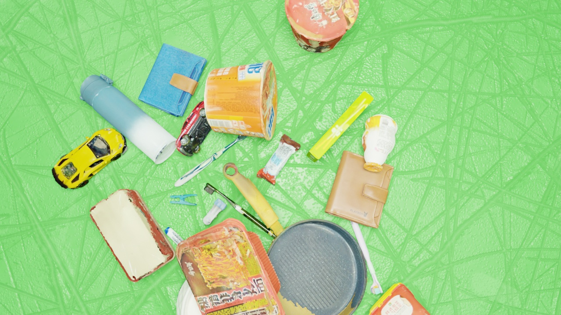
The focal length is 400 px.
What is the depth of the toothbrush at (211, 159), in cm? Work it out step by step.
Opposite edges: (174, 186), (241, 135)
Physical span across the view ≈ 17.1 cm
Span in pixels = √((241 − 174)² + (186 − 135)²) = 84 px
Distance = focal length × physical span ÷ span in pixels = 400 × 17.1 ÷ 84 = 81.4 cm
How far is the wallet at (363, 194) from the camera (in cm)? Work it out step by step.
Opposite edges: (362, 156), (342, 218)
Physical span across the view ≈ 12.8 cm
Span in pixels = √((362 − 342)² + (218 − 156)²) = 65 px
Distance = focal length × physical span ÷ span in pixels = 400 × 12.8 ÷ 65 = 78.8 cm
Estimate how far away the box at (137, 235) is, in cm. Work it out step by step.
Opposite edges: (108, 196), (155, 270)
Physical span across the view ≈ 17.0 cm
Span in pixels = √((155 − 108)² + (270 − 196)²) = 88 px
Distance = focal length × physical span ÷ span in pixels = 400 × 17.0 ÷ 88 = 77.3 cm
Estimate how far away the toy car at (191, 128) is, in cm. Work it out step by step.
Opposite edges: (203, 101), (177, 148)
Physical span across the view ≈ 10.8 cm
Span in pixels = √((203 − 177)² + (148 − 101)²) = 54 px
Distance = focal length × physical span ÷ span in pixels = 400 × 10.8 ÷ 54 = 80.0 cm
